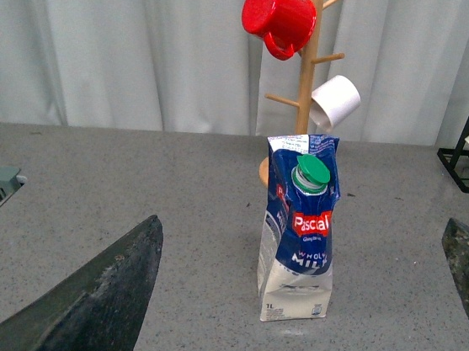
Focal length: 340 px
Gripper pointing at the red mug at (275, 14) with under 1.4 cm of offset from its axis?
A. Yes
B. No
B.

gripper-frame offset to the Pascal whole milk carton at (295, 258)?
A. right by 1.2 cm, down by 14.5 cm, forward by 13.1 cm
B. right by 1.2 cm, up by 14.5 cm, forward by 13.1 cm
A.

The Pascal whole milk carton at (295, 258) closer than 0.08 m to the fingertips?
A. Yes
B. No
B.

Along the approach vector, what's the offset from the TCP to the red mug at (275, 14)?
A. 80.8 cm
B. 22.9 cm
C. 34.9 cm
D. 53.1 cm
C.

